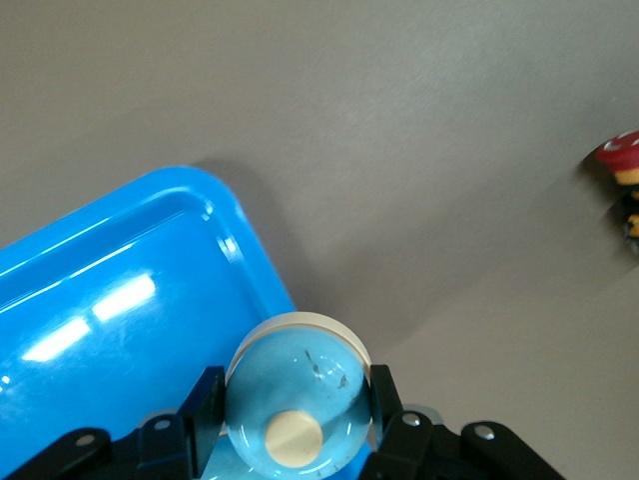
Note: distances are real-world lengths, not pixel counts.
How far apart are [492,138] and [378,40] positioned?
9.3 cm

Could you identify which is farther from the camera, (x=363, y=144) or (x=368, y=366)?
(x=363, y=144)

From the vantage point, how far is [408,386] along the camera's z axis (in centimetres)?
25.1

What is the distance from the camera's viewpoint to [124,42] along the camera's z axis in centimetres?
22.8

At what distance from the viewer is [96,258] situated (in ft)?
0.768

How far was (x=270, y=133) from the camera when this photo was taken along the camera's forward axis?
23.6 cm

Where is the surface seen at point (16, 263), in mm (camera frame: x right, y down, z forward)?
(-163, 12, 205)

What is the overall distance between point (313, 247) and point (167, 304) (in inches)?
3.84

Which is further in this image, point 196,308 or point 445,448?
point 196,308

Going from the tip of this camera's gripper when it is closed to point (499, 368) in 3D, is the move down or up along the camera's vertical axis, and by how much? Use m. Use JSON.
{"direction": "down", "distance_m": 0.024}

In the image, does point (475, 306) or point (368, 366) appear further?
point (475, 306)

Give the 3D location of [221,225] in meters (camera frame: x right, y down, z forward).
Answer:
(-0.054, -0.009, 0.208)

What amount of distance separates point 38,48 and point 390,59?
0.210m

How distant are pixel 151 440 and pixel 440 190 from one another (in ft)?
0.665

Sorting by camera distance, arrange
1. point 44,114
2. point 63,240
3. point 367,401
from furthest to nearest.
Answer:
point 44,114 > point 63,240 > point 367,401

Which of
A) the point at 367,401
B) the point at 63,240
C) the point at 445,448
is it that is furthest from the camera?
the point at 63,240

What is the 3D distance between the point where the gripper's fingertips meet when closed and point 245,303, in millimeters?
89

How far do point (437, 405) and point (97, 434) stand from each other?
0.209 metres

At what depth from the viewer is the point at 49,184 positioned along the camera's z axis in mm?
233

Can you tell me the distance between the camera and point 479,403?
25.4 cm

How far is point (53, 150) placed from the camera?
0.231 m

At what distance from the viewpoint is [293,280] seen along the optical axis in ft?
0.797

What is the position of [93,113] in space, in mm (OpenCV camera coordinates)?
(-138, -77, 231)

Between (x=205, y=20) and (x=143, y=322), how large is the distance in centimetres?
18.8

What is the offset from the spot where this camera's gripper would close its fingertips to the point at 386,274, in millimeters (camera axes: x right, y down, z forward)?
(52, -39, 81)

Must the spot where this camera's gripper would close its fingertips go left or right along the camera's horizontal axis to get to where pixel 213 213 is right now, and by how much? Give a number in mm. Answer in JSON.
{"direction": "left", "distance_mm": 48}

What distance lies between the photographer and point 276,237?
240 mm
